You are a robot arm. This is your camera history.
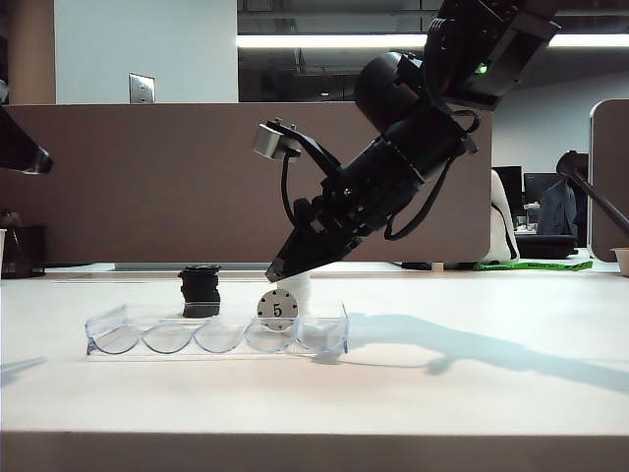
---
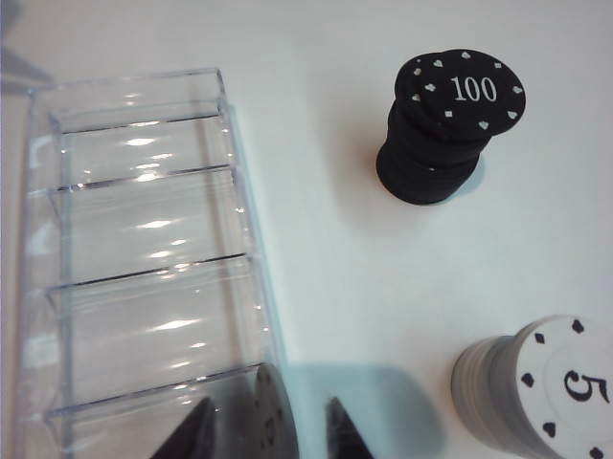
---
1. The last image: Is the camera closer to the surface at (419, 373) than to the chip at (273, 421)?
no
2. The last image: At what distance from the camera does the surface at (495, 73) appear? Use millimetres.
157 mm
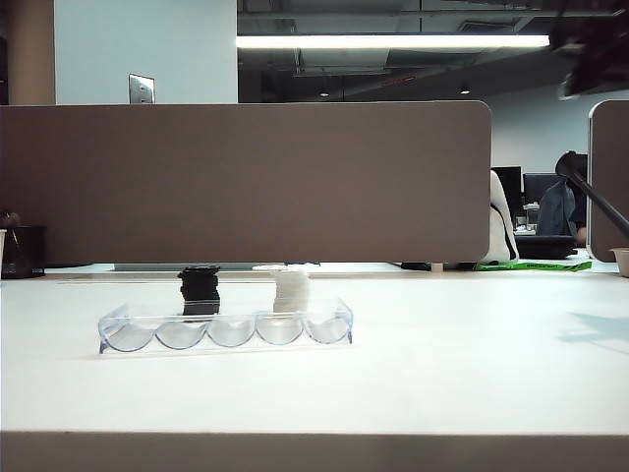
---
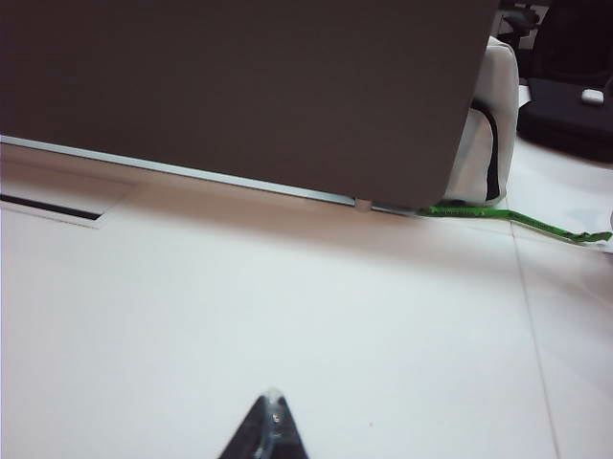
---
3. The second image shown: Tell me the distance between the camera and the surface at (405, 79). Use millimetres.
157 mm
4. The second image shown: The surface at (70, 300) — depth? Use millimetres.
160 mm
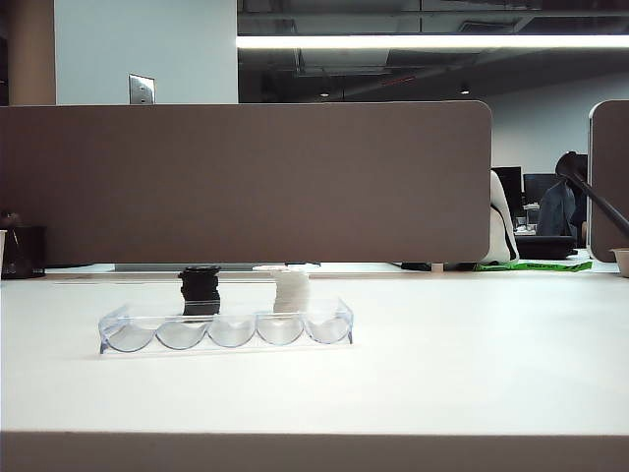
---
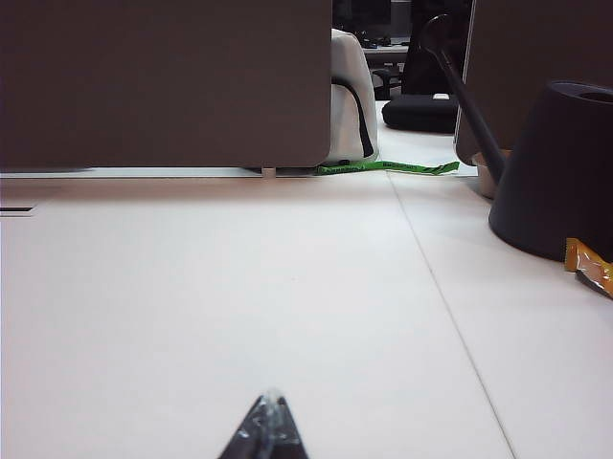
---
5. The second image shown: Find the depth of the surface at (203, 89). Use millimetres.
210 mm
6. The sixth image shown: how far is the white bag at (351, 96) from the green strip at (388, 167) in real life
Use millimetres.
138 mm
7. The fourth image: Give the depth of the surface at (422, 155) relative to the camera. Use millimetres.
531 mm
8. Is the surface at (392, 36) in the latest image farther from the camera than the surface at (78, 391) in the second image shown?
yes
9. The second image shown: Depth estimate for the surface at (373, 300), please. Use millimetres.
172 mm
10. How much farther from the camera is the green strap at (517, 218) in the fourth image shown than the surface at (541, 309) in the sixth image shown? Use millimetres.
209 mm
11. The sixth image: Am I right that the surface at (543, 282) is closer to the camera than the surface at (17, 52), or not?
yes
